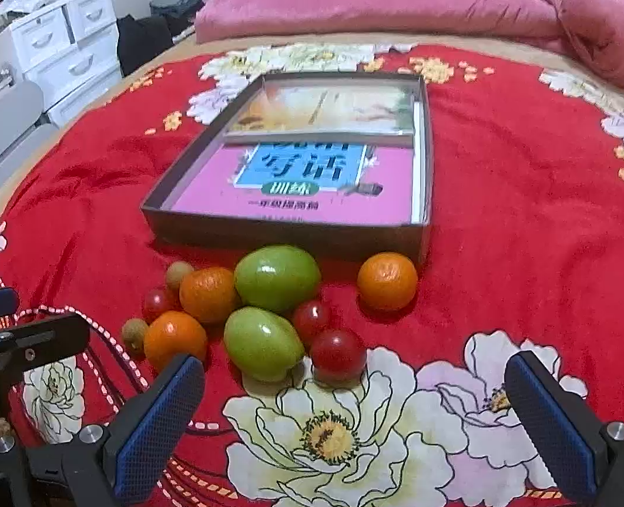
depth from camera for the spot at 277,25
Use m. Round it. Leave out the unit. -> 0.73
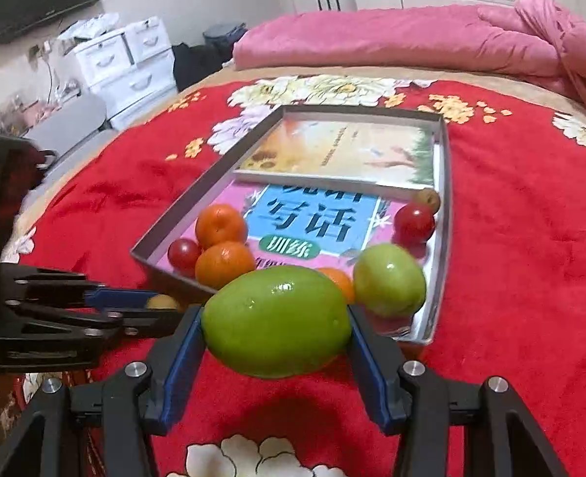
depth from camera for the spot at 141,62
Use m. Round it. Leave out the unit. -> 1.21
